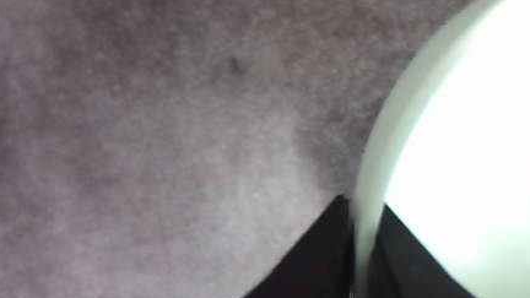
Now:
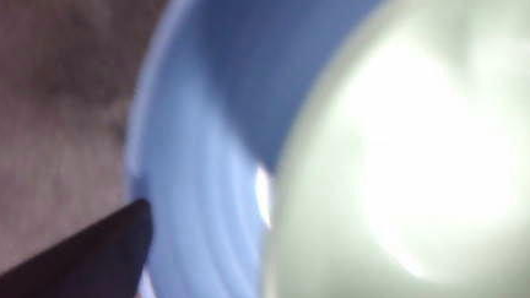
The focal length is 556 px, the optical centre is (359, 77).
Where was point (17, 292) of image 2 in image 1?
on the gripper
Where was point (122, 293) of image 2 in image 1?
on the gripper
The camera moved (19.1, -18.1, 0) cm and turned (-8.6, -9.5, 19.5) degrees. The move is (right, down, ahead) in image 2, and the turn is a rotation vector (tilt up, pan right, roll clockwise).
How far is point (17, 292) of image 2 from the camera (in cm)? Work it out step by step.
Same point in image 1: it moves with the camera, so can't triangulate
Depth ≈ 8.3 cm
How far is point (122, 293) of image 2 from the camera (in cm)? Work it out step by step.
Same point in image 1: it moves with the camera, so can't triangulate
Depth ≈ 10.9 cm
